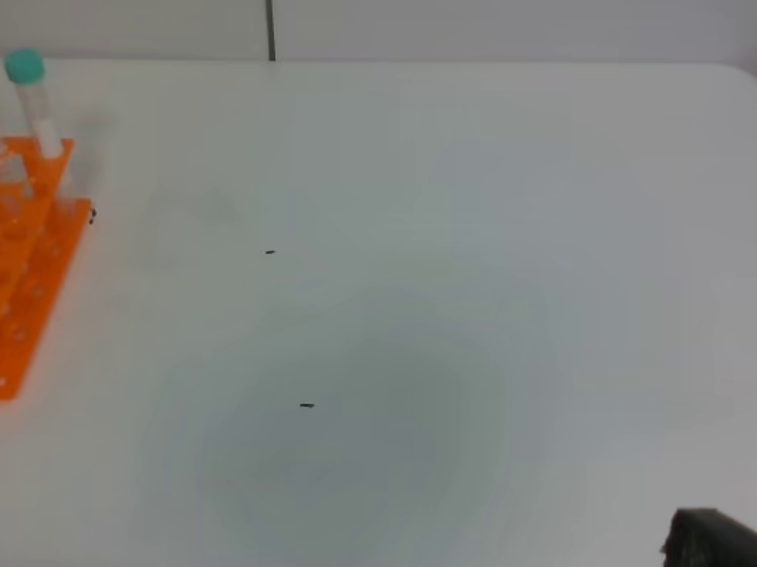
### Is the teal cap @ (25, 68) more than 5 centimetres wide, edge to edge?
No

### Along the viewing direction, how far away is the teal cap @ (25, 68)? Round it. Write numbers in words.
Fifty centimetres

